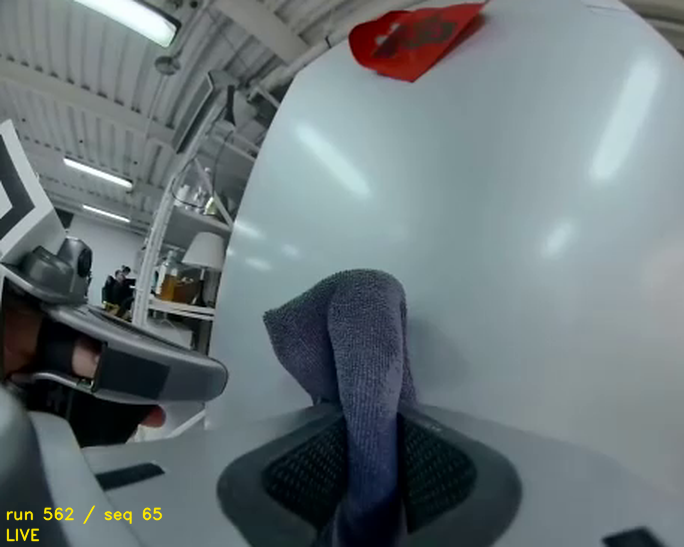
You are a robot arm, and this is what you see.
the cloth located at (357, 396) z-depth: 8.2 centimetres.
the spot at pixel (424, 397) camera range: 10.2 centimetres.
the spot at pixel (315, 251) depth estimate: 18.3 centimetres.
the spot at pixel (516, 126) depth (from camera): 10.3 centimetres.
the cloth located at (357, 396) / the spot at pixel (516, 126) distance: 17.4 centimetres.
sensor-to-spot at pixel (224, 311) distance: 26.7 centimetres.
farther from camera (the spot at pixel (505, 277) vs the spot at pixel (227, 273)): The spot at pixel (227, 273).
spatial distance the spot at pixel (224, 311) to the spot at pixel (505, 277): 28.6 centimetres.
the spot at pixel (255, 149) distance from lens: 117.1 centimetres.
